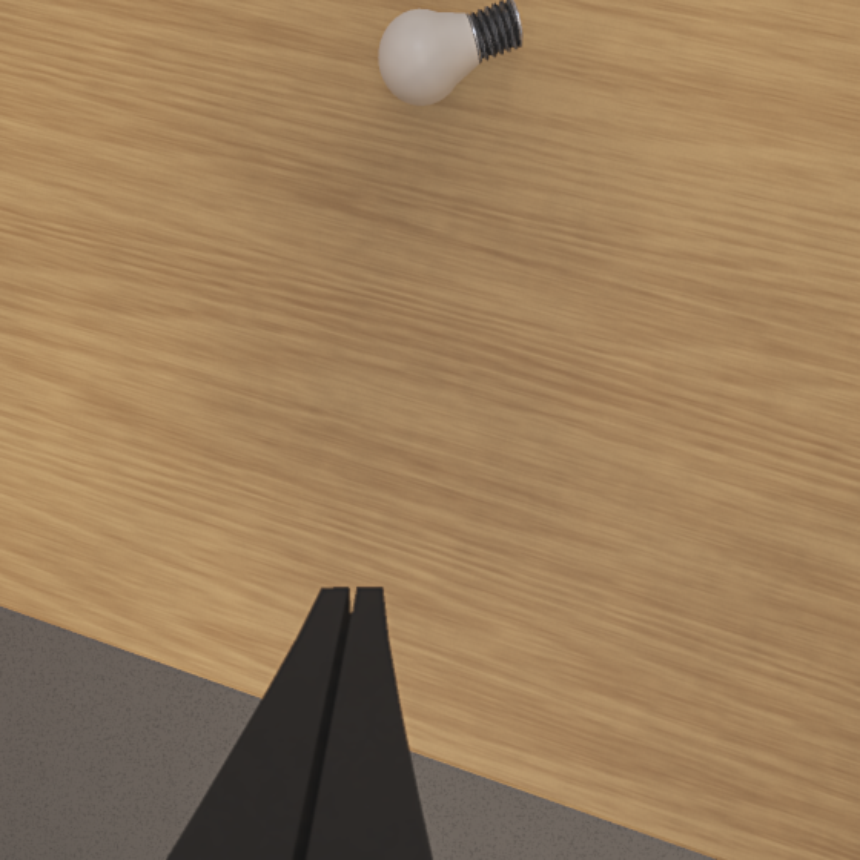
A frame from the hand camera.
Query: Tell me whether the bulb @ 443,48 sits left of the fingers. Yes or no?
Result: no
Query: The distance from the gripper fingertips to pixel 343,42 is what, in centimetres? Number only.
Result: 19.5
Query: Find the gripper displacement, left-right and up-down in the camera view, that aligns it with pixel 464,46. Use centimetres. Number only. Use signs: + is left and down.
Result: (-2.1, -8.3)
Query: How much approach distance remains between the fingertips and the bulb @ 443,48, in centimetres? Number only.
Result: 14.3
Query: How far back from the lens is pixel 464,46, in centimetres? Number only.
Result: 19.6
